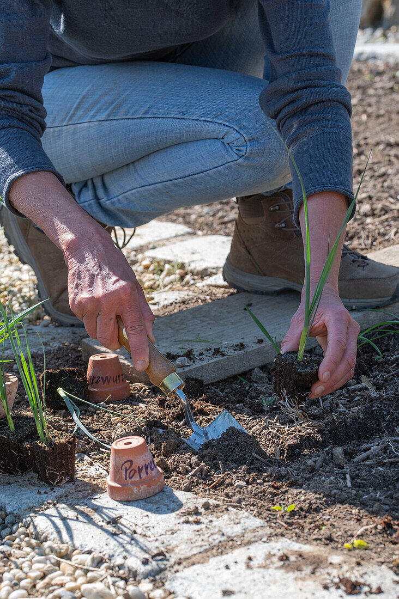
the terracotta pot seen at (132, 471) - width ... 8 cm
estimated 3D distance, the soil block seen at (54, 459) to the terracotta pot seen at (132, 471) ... 12 cm
